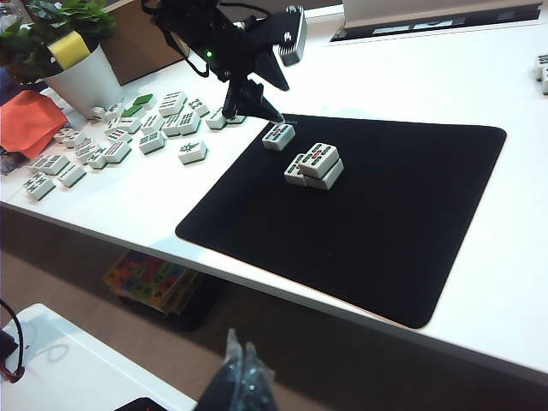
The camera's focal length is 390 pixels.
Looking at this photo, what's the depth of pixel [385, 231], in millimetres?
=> 430mm
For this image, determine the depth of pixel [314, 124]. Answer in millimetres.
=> 626mm
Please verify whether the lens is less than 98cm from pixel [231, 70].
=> yep
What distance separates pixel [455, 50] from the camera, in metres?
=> 0.640m
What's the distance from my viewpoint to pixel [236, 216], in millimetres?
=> 537mm
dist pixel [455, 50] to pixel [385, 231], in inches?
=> 15.4in
